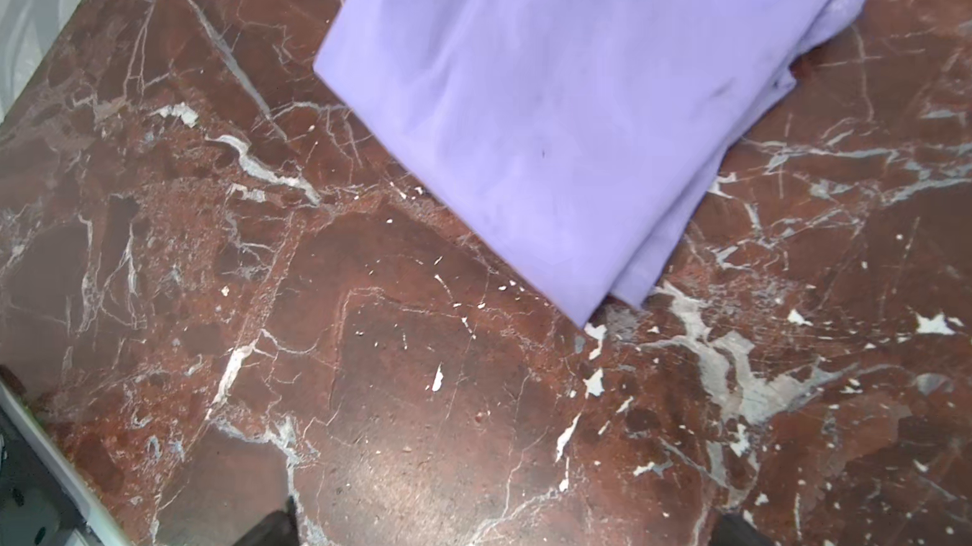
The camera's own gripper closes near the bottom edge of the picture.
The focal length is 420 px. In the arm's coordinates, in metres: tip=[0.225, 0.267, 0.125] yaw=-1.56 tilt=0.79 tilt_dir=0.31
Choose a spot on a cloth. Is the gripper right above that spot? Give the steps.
Cloth: pixel (560, 71)
Where the gripper would land: (561, 470)
Offset right in the picture ~ 0.012 m
Offset up in the picture ~ 0.185 m
Picture right, in the arm's axes = (cos(yaw), sin(yaw)) = (cos(-1.56), sin(-1.56)) = (0.011, -1.000)
Picture up, in the arm's axes = (-sin(yaw), cos(yaw)) = (1.000, 0.011)
Move = offset right * picture right + offset up * picture up = 0.012 * (0.011, -1.000) + 0.185 * (1.000, 0.011) = (0.185, -0.010) m
Target = tip + move = (0.225, 0.267) + (0.185, -0.010) = (0.410, 0.257) m
Distance to move = sqrt(0.185**2 + (-0.010)**2) = 0.185 m
Lined up (within 0.02 m)? 0.185 >= 0.02, so no
